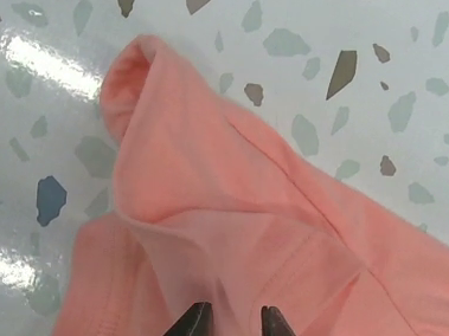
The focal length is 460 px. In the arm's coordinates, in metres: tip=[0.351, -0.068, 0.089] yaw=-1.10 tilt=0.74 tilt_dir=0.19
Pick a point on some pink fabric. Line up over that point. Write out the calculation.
Pink fabric: pixel (225, 221)
Where the gripper would land: (205, 271)
Gap right in the picture ≈ 0.010 m
Gap up in the picture ≈ 0.022 m
Picture right, in the arm's axes = (cos(yaw), sin(yaw)) = (cos(-1.10), sin(-1.10)) = (0.454, -0.891)
Picture up, in the arm's axes = (-sin(yaw), cos(yaw)) = (0.891, 0.454)
Move = gap right × picture right + gap up × picture up = 0.010 × (0.454, -0.891) + 0.022 × (0.891, 0.454) = (0.024, 0.001) m
New position = tip + move = (0.351, -0.068) + (0.024, 0.001) = (0.375, -0.067) m
Length of the move = √(0.024² + 0.001²) = 0.024 m
Lined up before the move (within 0.02 m)? 0.024 ≥ 0.02, so no
